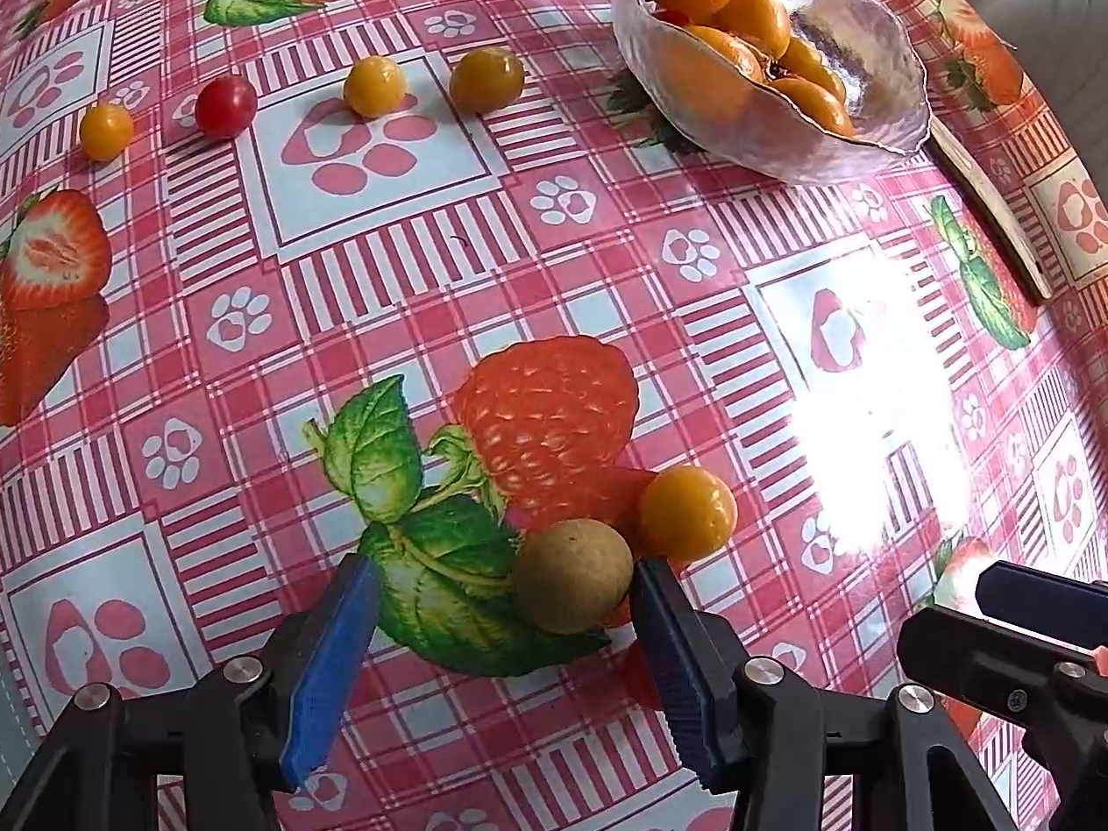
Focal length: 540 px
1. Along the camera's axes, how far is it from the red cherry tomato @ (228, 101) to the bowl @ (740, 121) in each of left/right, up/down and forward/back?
15.2 cm to the right / 1.5 cm down / 0.5 cm back
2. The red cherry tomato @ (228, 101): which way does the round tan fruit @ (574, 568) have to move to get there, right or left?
Left
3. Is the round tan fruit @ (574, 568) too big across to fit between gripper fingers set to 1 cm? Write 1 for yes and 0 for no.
1
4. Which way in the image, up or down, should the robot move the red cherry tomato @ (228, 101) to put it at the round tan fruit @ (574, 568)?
Down
